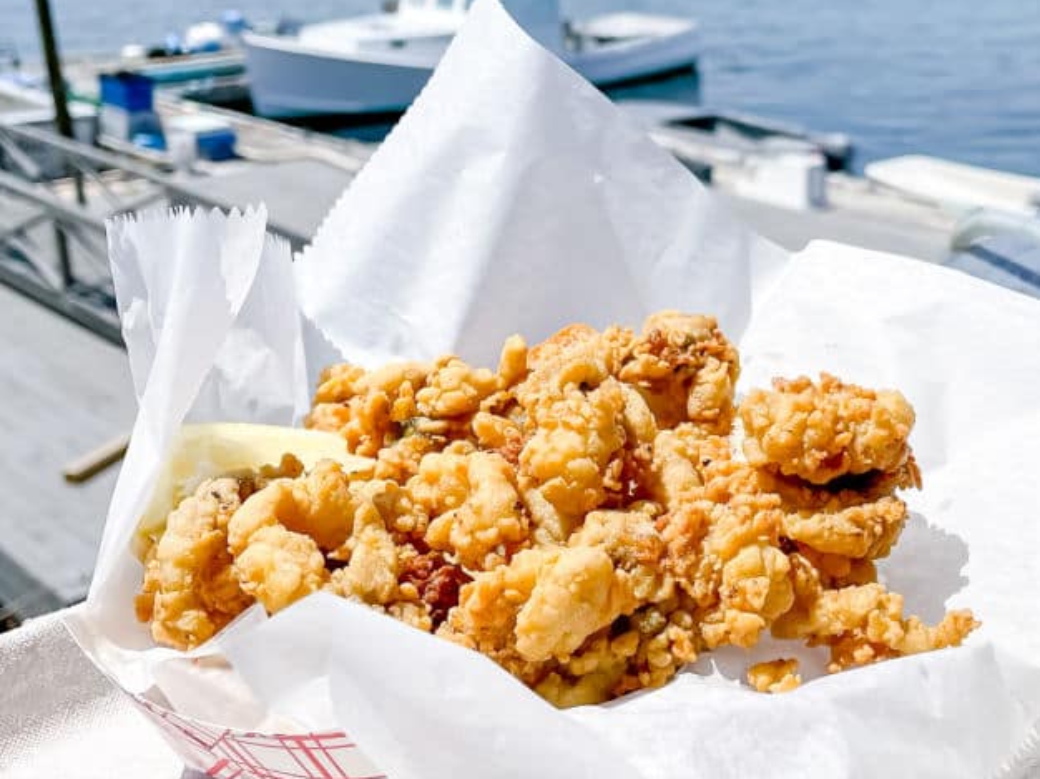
### Find the depth of the red and white checkered tray at pixel x=303, y=774.
Measured from the camera, the red and white checkered tray at pixel x=303, y=774 is 314 millimeters away.

### the depth at the fried clam pile?
The z-distance from the camera to the fried clam pile is 377 millimeters.

### At what distance from the camera does the lemon wedge appear?
The camera is separated from the lemon wedge by 372 millimeters.

